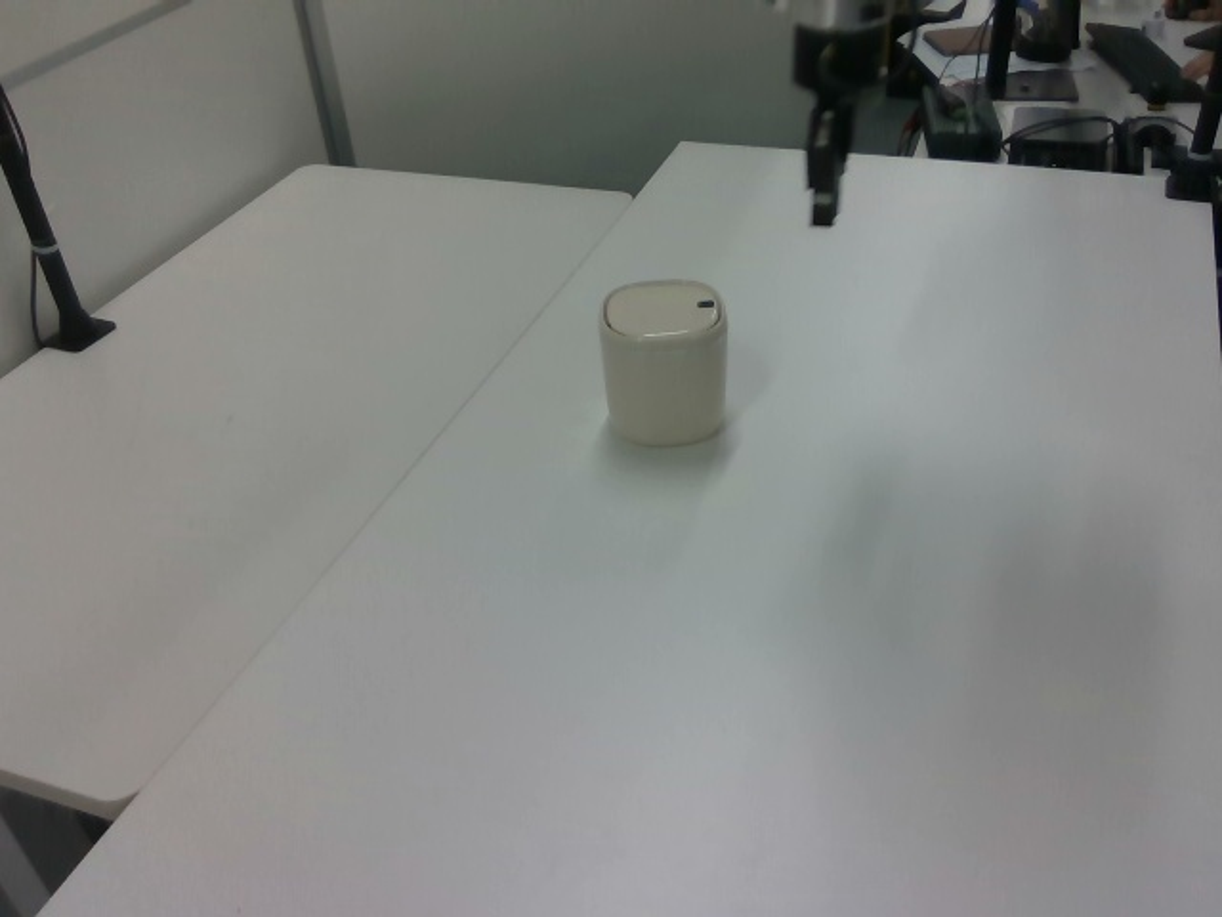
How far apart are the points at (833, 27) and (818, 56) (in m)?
0.03
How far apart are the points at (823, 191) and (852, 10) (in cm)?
16.3
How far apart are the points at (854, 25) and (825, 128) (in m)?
0.09
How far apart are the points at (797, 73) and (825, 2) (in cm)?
7.2
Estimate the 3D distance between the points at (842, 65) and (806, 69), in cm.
3.2
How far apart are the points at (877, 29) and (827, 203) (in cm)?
15.1
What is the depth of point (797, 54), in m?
0.99
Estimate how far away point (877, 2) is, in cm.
93.8
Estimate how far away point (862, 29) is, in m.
0.96
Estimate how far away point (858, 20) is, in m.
0.94
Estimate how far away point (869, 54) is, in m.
0.97
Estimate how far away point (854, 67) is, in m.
0.97
